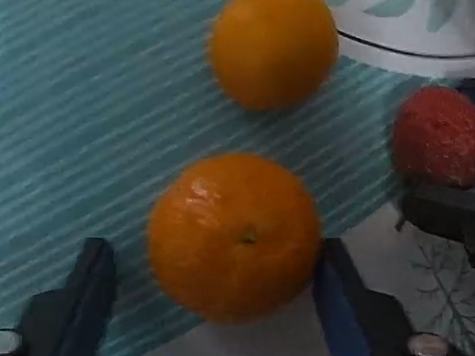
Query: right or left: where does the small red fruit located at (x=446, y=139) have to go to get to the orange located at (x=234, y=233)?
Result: left
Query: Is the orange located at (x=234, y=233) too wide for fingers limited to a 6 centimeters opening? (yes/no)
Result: no
